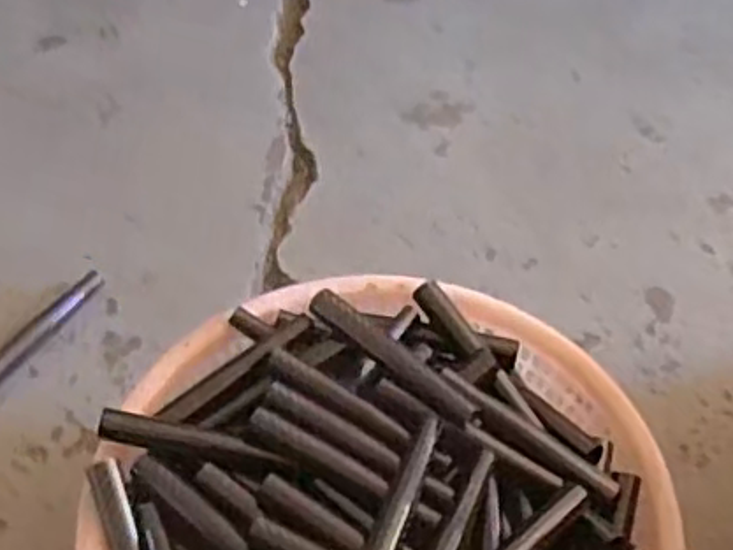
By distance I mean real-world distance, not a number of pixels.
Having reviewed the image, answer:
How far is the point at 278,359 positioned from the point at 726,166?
0.601 metres

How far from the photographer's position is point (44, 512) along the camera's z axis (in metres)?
0.802

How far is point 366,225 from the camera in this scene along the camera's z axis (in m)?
0.993

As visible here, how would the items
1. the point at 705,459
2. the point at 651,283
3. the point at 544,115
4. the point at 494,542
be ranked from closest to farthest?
1. the point at 494,542
2. the point at 705,459
3. the point at 651,283
4. the point at 544,115

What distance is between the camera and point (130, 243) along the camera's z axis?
95.8 cm

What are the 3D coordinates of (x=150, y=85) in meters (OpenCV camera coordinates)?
(-0.232, -0.202, 1.103)

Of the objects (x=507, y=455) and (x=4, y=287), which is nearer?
(x=507, y=455)

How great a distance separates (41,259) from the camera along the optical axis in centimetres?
93.5

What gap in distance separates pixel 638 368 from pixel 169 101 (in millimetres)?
562

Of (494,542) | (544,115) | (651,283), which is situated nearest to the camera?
(494,542)

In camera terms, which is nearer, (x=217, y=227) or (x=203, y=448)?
(x=203, y=448)

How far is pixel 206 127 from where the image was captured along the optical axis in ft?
3.501

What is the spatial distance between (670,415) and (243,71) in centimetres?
58.7

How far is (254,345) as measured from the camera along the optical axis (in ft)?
2.456

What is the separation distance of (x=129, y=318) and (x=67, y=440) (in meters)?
0.127

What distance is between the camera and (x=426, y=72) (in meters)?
1.113

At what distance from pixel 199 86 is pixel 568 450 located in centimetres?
61.3

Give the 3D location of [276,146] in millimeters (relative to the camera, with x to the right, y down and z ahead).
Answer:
(-93, -132, 1058)

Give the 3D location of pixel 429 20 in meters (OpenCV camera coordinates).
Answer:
(0.072, -0.287, 1.160)

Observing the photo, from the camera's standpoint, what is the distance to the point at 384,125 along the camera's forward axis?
3.505 feet

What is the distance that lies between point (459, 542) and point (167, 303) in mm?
410

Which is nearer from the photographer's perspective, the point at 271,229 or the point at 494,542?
the point at 494,542

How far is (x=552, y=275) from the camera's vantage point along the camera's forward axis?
970 mm
